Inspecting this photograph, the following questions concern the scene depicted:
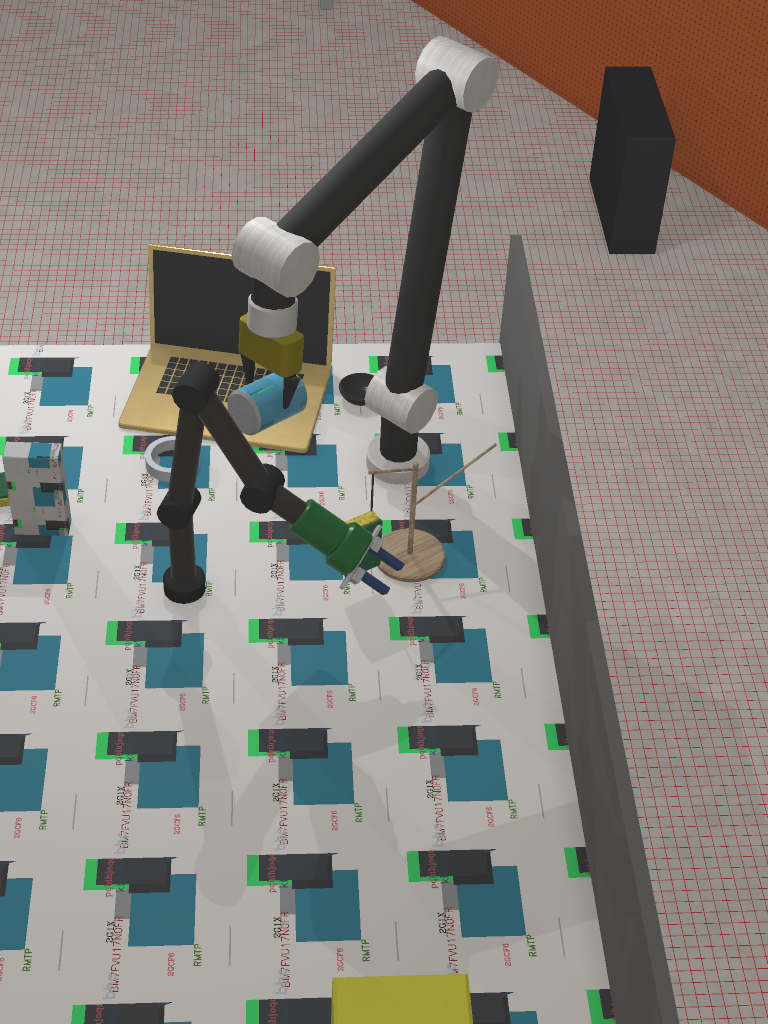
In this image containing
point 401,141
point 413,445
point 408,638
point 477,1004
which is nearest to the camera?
point 477,1004

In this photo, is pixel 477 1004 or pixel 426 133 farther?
pixel 426 133

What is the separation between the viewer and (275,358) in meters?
2.48

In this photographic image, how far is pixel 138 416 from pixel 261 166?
6.933 ft

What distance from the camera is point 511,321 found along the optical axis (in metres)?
3.12

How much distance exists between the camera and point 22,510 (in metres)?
2.80

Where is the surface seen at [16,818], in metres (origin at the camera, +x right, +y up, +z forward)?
(-0.540, -0.450, 2.414)

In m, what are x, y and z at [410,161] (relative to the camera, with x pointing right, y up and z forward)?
(0.081, 1.074, 5.032)

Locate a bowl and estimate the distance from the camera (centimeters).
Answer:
[355,387], 315.0 centimeters

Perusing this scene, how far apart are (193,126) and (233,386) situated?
224.6 centimetres

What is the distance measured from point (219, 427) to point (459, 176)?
576 millimetres

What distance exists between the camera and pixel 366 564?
2.72 m

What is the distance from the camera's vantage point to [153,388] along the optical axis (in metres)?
3.12

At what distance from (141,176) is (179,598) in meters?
2.51

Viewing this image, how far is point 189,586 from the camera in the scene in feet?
8.91

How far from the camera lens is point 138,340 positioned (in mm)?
4346

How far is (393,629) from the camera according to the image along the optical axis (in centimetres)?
271.2

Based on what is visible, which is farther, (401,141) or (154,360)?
(154,360)
